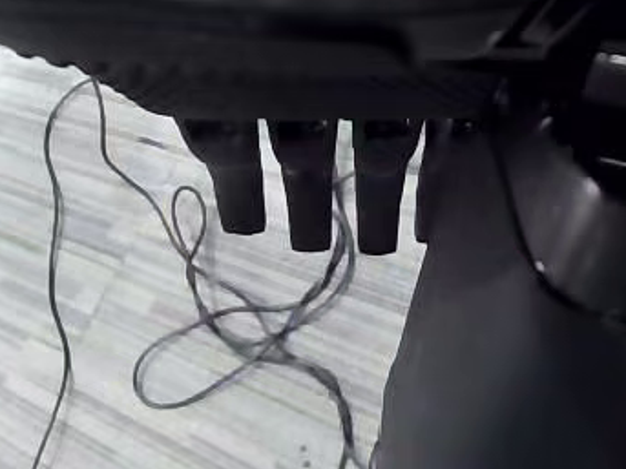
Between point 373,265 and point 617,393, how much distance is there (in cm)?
64.8

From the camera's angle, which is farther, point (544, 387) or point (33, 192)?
point (33, 192)

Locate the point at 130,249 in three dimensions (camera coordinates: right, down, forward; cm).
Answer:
(-27.2, 2.5, 88.7)

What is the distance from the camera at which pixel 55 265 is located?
939mm

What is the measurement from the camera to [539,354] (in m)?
0.058

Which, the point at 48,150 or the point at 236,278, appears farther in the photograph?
the point at 48,150

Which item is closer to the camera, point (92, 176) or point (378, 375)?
point (378, 375)

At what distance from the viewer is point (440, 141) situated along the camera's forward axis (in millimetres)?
87

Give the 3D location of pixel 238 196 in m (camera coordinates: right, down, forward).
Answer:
(-0.019, -0.009, 0.147)

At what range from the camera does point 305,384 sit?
0.674 m

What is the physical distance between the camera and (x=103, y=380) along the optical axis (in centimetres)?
81.0

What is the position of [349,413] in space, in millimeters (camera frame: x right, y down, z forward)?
(41, 210, 635)

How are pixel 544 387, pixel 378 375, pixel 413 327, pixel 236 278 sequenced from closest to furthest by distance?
pixel 544 387 → pixel 413 327 → pixel 378 375 → pixel 236 278

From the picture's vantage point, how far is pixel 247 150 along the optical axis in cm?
12.9

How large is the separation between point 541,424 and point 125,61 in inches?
2.53

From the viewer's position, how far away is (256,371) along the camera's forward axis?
28.01 inches

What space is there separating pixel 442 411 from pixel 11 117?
1227 mm

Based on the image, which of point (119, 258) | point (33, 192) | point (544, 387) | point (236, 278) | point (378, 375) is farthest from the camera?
point (33, 192)

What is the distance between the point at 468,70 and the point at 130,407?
0.798m

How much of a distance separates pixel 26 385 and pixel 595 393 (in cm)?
94.9

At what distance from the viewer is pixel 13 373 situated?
886mm

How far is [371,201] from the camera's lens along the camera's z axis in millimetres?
153

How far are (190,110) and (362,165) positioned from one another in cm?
5.6
